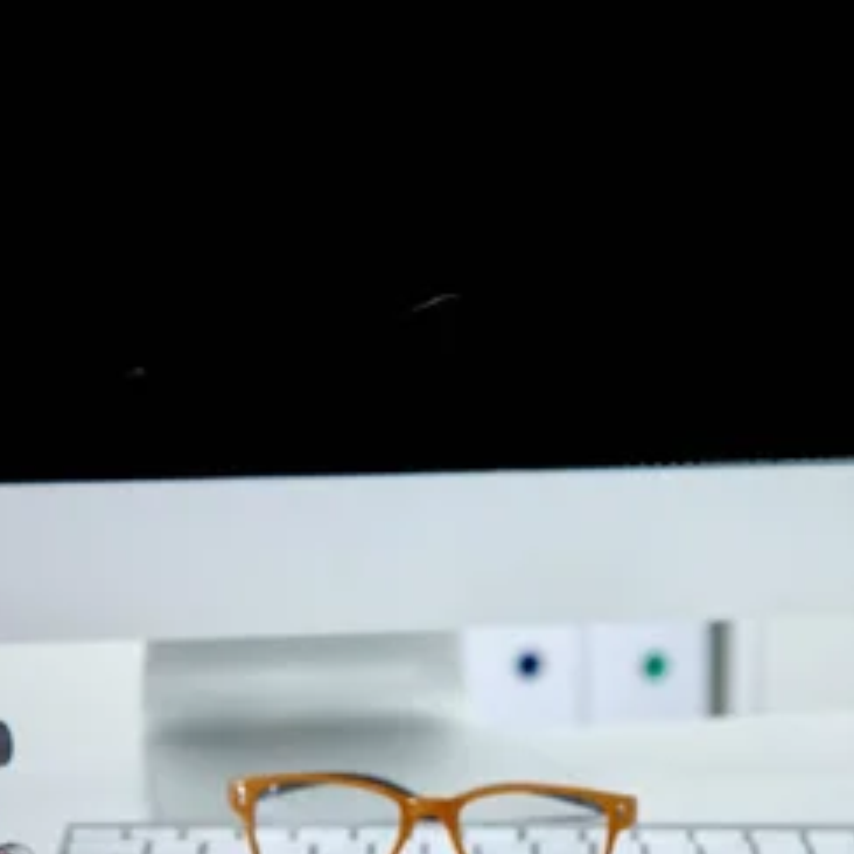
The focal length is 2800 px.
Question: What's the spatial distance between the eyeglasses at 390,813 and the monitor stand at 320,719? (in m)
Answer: 0.126

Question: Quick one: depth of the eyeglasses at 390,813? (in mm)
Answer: 1067

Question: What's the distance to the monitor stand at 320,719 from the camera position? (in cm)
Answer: 118.4

